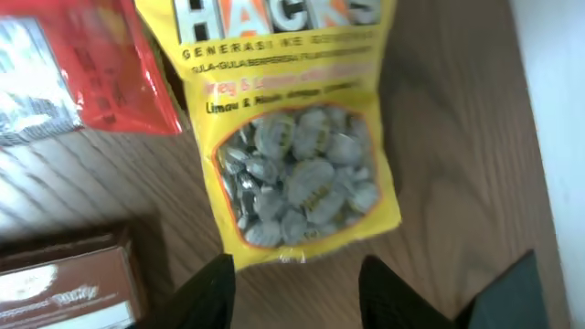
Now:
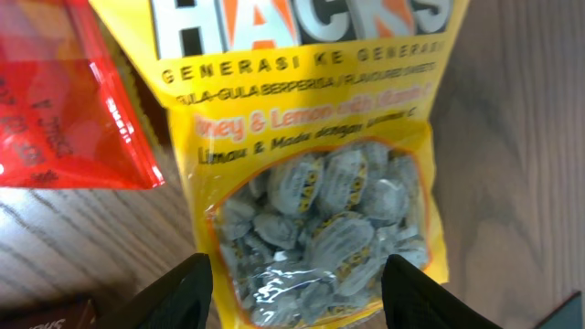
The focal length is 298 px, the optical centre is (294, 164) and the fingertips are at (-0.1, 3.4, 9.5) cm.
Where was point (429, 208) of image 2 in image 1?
[377, 157]
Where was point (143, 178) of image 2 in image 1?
[167, 125]
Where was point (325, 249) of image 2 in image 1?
[299, 184]
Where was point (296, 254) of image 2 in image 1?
[277, 188]
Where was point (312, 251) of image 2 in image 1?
[289, 186]
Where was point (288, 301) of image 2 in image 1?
[273, 225]
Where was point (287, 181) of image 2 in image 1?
[268, 132]
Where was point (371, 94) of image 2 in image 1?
[324, 68]
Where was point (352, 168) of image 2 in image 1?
[316, 124]
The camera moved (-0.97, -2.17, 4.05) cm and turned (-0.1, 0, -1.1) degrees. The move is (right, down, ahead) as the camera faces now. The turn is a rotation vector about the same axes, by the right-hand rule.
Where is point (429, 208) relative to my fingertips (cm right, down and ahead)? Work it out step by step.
In image 1: (377, 157)
Lens distortion: small
Corrected for the turn = (377, 157) rotated by (0.1, 0, 1.1) degrees = (377, 158)
Shift in x = 377 - 429 = -52 px
Pixels from centre = 377 - 294 = 83 px
Depth = (focal length * move right - pixels from centre * move ahead) / shift = (298 * (-0.97) - 83 * 4.05) / (-52) = (-289.06 - 336.15) / (-52) = -625.21 / (-52) = 12.0 cm
Right of the camera = (x - centre x) * depth / focal length = (429 - 294) * 12.0 / 298 = 5.4 cm
Down from the camera = (y - centre y) * depth / focal length = (208 - 164) * 12.0 / 298 = 1.8 cm
From the fingertips = (right, down, depth) - fingertips = (5.4, 1.8, 12.0) - (-0.1, 3.4, 9.5) = (5.5, -1.6, 2.5) cm
Would closing now pinch that exact spot? no
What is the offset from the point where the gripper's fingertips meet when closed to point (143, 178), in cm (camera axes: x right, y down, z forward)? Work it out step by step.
In image 1: (167, 125)
Lens distortion: small
Corrected for the turn = (167, 125) rotated by (0.1, 0, 1.1) degrees = (168, 122)
Shift in y = 122 - 178 = -56 px
Pixels from centre = 122 - 164 = -42 px
Depth = (focal length * move down - pixels from centre * move ahead) / shift = (298 * (-2.17) - (-42) * 4.05) / (-56) = (-646.66 - (-170.1)) / (-56) = -476.56 / (-56) = 8.5 cm
Right of the camera = (x - centre x) * depth / focal length = (143 - 294) * 8.5 / 298 = -4.3 cm
Down from the camera = (y - centre y) * depth / focal length = (178 - 164) * 8.5 / 298 = 0.4 cm
From the fingertips = (right, down, depth) - fingertips = (-4.3, 0.4, 8.5) - (-0.1, 3.4, 9.5) = (-4.2, -3.0, -1.0) cm
Would closing now pinch that exact spot? no
